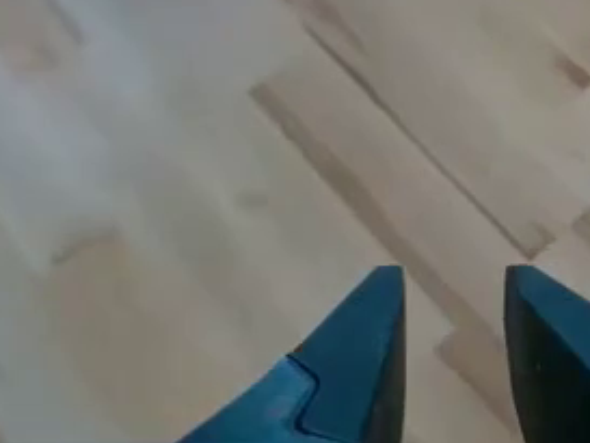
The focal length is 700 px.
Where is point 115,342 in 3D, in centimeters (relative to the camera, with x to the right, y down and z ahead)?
(-7.7, 5.3, 32.7)

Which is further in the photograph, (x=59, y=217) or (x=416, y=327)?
(x=59, y=217)

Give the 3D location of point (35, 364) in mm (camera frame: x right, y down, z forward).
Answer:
(-111, 62, 331)

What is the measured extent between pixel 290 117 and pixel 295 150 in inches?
0.69

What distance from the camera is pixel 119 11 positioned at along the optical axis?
383 mm

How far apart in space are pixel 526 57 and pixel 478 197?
0.078m

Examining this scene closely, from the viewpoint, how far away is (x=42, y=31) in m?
0.388

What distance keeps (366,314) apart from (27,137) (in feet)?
1.047

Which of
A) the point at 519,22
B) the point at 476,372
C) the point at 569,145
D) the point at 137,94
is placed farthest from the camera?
the point at 137,94

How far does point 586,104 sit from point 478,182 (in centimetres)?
6.6

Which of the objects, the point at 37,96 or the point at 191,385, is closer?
the point at 191,385

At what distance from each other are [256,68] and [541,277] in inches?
10.93

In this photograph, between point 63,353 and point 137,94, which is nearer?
point 63,353

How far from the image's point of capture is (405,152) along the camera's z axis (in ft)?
1.076

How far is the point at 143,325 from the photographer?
327 millimetres

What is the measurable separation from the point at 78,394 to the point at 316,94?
172 millimetres

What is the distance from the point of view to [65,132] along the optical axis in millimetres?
366

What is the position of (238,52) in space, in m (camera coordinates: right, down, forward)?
(-0.027, -0.086, 0.362)

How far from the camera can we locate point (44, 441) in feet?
1.051

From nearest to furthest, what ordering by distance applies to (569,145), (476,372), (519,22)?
(476,372) < (569,145) < (519,22)

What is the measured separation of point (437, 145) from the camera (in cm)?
32.6

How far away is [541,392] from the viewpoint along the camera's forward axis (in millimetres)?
87

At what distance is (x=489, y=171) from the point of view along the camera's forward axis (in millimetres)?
317
